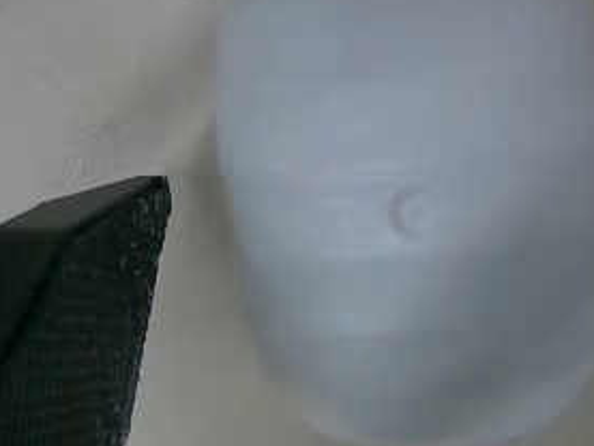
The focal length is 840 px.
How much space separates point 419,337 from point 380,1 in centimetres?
3.4

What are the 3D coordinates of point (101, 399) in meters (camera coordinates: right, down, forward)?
(-0.018, 0.016, 0.083)

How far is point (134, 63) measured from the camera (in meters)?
0.11

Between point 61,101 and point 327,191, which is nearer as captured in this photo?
point 327,191

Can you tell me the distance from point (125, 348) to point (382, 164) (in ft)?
0.10

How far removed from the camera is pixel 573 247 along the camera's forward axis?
0.09 metres

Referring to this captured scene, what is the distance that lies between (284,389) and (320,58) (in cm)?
3.7

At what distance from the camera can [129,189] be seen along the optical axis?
0.285 ft

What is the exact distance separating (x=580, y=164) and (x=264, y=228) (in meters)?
0.03

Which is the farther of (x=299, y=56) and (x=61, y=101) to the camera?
(x=61, y=101)

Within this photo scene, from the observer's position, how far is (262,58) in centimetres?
8.8

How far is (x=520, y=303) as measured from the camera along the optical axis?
0.09m

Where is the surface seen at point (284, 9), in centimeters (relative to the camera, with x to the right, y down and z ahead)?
(-0.1, -2.2, 8.5)

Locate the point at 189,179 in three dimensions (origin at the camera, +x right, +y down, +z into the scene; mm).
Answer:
(-14, -6, 115)

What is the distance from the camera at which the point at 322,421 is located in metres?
0.09

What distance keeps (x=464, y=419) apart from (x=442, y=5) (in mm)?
43

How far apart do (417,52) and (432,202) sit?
1.5 centimetres

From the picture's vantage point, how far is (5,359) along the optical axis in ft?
0.21

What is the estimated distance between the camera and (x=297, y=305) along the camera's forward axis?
0.295 feet

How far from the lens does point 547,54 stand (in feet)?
0.27
